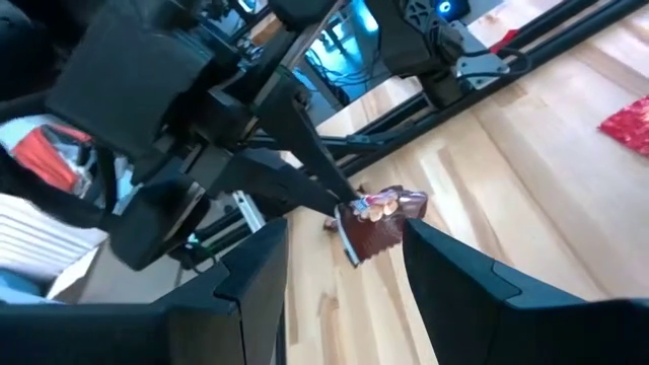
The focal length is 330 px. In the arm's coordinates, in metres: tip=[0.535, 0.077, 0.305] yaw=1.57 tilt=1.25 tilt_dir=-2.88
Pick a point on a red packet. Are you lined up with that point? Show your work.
Red packet: at (625, 126)
Where the gripper would land, going straight down: below the image
Gap right in the image ≈ 0.175 m
Gap up in the image ≈ 0.224 m
Image right, in the arm's axes = (cos(yaw), sin(yaw)) = (cos(1.57), sin(1.57)) = (0.001, 1.000)
Image up, in the arm's axes = (-sin(yaw), cos(yaw)) = (-1.000, 0.001)
Move = gap right × image right + gap up × image up = 0.175 × (0.001, 1.000) + 0.224 × (-1.000, 0.001) = (-0.224, 0.175) m
New position = tip + move = (0.535, 0.077) + (-0.224, 0.175) = (0.311, 0.252) m
Length of the move = √((-0.224)² + 0.175²) = 0.284 m
Lined up (within 0.02 m)? 0.284 ≥ 0.02, so no
